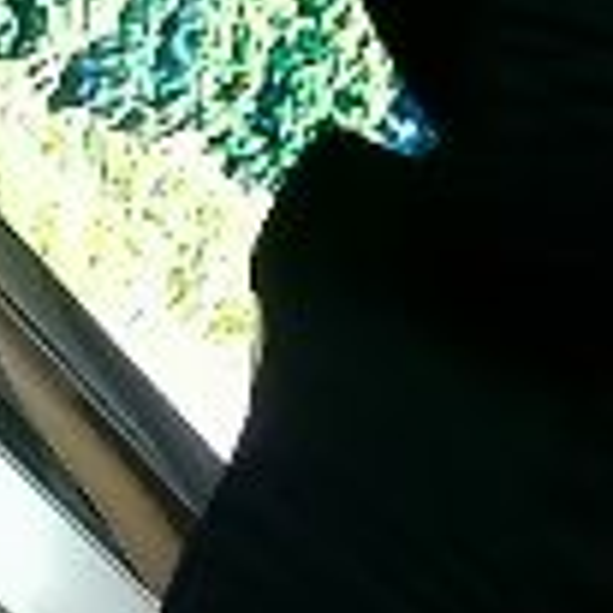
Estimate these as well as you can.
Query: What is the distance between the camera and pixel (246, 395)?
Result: 30.4 centimeters
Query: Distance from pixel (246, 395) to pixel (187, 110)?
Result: 6.1 centimeters
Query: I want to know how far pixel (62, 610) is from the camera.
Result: 30.3 centimeters
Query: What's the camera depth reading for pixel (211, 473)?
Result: 30.5 centimeters
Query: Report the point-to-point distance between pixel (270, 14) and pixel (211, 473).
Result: 9.5 centimeters
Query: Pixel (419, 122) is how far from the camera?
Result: 30.2 centimeters
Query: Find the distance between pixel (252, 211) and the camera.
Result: 29.8 centimeters
